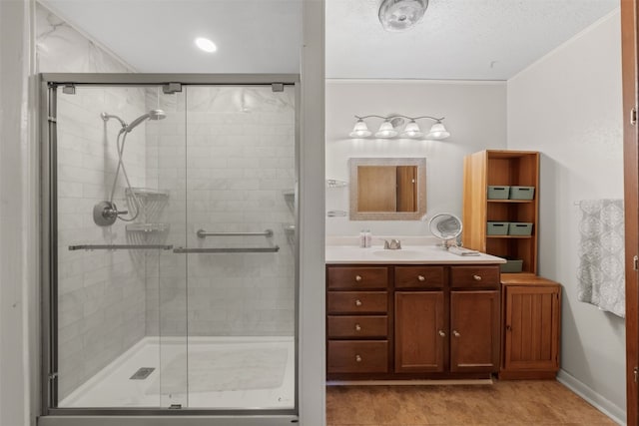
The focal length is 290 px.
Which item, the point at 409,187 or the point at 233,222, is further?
the point at 409,187

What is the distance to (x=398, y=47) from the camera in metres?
2.12

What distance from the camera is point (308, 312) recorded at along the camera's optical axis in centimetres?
142

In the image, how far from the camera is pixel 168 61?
2.19 m

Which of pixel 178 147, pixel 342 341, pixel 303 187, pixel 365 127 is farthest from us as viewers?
pixel 365 127

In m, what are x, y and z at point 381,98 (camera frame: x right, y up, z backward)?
(0.56, 1.02, -2.62)

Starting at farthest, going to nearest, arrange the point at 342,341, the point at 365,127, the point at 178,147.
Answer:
the point at 365,127, the point at 342,341, the point at 178,147

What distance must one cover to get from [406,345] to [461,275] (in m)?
0.61

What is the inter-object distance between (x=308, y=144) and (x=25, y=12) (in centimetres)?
108

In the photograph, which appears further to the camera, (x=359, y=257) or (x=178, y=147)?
(x=359, y=257)

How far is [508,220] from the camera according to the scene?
2592 millimetres

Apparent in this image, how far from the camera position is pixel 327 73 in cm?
251

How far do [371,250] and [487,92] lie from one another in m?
1.78

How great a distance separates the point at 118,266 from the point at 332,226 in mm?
1592

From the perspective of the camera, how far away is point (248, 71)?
235 cm

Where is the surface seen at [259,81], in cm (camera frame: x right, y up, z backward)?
(-32, 70, -156)

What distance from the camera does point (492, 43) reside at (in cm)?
209

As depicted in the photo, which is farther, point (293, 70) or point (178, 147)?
point (293, 70)

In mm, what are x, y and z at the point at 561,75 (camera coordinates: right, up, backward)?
(1759, 1001, -2139)

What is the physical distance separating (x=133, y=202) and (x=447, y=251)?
225cm

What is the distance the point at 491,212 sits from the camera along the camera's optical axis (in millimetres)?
2568

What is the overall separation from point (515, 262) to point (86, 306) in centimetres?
307

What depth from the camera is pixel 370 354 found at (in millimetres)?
2016
